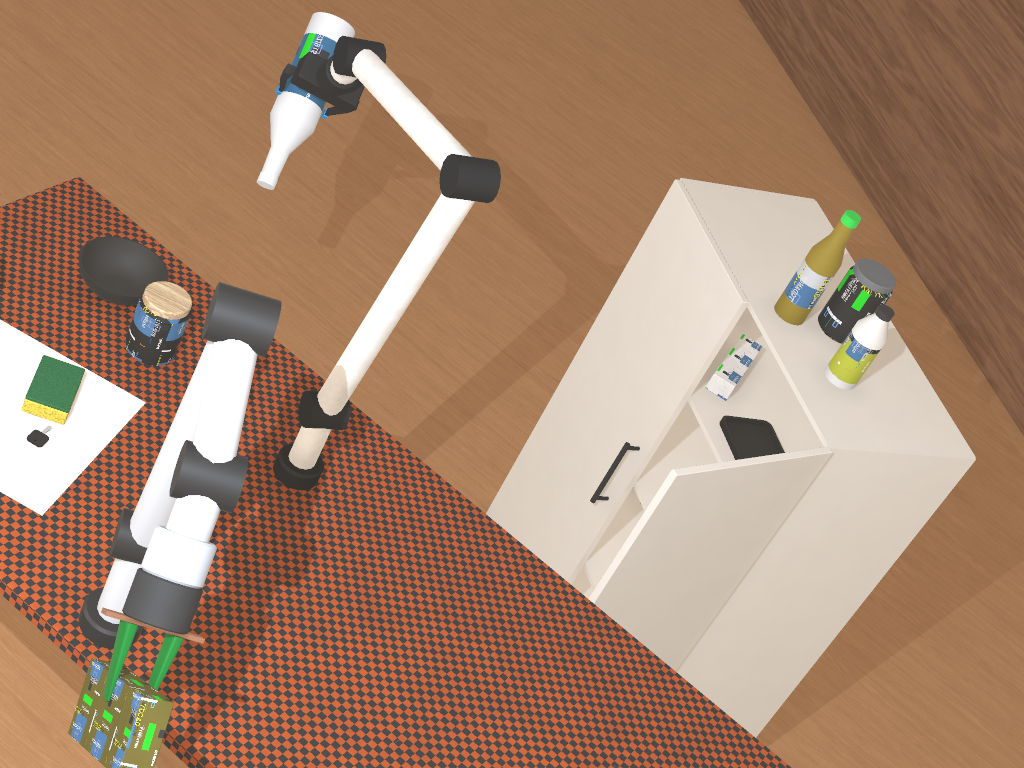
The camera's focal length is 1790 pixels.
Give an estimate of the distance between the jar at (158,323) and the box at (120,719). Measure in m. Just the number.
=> 0.98
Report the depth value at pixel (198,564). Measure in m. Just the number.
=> 1.99
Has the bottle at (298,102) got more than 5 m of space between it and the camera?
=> No
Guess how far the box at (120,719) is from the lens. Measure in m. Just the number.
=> 1.94
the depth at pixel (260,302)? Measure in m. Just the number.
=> 1.98
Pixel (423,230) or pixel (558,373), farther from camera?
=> pixel (558,373)
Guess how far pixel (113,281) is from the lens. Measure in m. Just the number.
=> 2.96
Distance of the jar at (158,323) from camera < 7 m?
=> Yes
